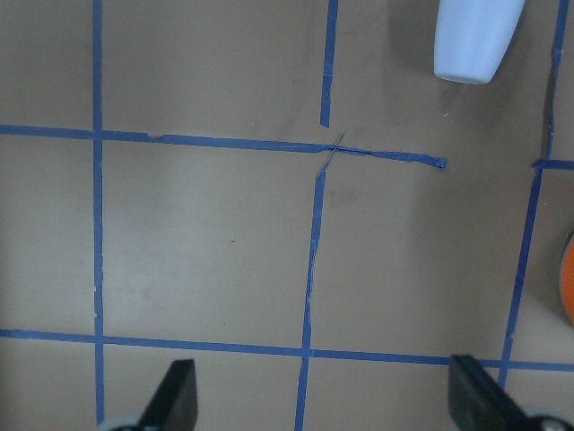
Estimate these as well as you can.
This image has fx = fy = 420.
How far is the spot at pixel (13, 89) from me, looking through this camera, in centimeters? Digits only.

44.1

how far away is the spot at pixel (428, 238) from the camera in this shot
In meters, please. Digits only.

0.465

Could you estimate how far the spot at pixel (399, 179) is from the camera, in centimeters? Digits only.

45.5

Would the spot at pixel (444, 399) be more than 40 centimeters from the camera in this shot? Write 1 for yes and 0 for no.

1

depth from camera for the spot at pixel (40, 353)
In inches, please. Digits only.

19.3

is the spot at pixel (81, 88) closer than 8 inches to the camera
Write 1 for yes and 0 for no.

0

